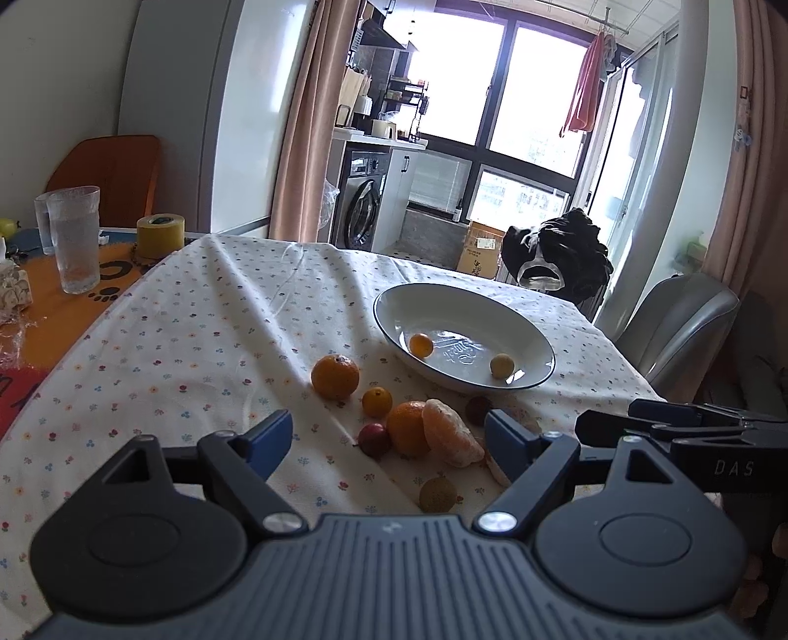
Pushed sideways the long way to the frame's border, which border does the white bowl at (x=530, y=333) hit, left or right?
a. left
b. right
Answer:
a.
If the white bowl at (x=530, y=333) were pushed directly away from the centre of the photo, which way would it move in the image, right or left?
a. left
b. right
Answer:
b.
